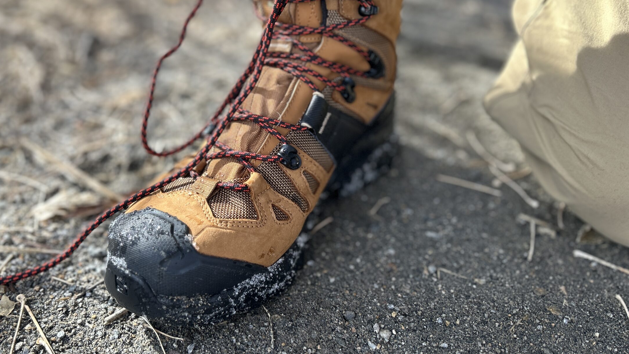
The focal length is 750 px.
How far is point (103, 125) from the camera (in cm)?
71.2
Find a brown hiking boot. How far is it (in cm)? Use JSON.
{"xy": [273, 131], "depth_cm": 51.5}
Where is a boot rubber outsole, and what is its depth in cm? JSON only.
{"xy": [271, 276], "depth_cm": 50.5}
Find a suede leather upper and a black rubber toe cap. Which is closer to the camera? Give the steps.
Suede leather upper: pixel (292, 109), depth ≈ 52.6 cm
Black rubber toe cap: pixel (163, 262), depth ≈ 46.3 cm
Depths: 46.3 < 52.6
Answer: black rubber toe cap
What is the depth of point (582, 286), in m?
0.533
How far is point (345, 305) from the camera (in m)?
0.516
